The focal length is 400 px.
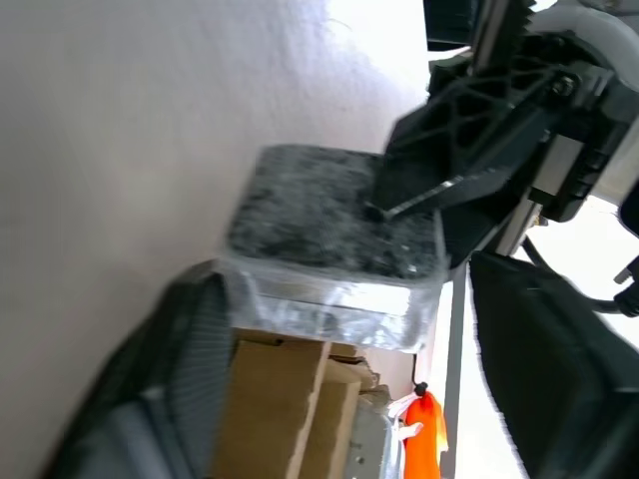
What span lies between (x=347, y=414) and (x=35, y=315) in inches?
4.60

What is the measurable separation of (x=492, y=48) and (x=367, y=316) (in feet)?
0.268

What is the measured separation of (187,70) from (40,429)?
103mm

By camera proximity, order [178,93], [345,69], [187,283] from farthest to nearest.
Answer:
[345,69] → [178,93] → [187,283]

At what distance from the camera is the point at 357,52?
10.38 inches

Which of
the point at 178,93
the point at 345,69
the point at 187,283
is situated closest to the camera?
the point at 187,283

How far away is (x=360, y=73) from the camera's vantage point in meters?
0.271

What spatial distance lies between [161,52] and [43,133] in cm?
4.4

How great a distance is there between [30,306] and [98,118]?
0.152 ft

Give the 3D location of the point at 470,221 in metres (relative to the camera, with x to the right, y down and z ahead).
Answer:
(0.050, -0.006, 0.128)

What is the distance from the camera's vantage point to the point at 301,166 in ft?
0.323

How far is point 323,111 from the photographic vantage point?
21.7cm

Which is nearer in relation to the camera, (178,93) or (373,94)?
(178,93)

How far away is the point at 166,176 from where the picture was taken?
0.380 ft

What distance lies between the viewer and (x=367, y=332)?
0.294 ft

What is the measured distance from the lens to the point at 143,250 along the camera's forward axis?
0.108 metres

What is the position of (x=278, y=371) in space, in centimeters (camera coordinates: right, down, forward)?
(-1.2, 4.2, 12.6)

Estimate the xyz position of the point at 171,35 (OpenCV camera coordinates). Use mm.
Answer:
(-42, -60, 116)

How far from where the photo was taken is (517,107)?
0.293 feet

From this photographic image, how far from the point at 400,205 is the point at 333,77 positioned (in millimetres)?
169

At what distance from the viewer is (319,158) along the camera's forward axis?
0.099 metres

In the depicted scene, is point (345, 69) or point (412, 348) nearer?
point (412, 348)

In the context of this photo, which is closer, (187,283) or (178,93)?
(187,283)
